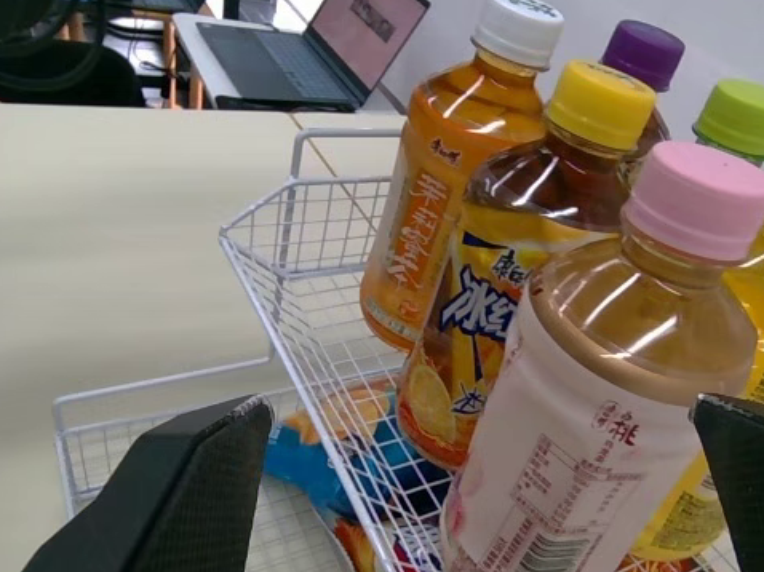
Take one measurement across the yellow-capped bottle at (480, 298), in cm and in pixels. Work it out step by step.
Physical span ~ 15.0 cm
Edges: (398, 421), (630, 77)
Span in pixels = sqrt((630 - 398)**2 + (421 - 77)**2) = 415 px
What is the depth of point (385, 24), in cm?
111.9
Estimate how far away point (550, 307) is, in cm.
15.5
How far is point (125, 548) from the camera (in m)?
0.060
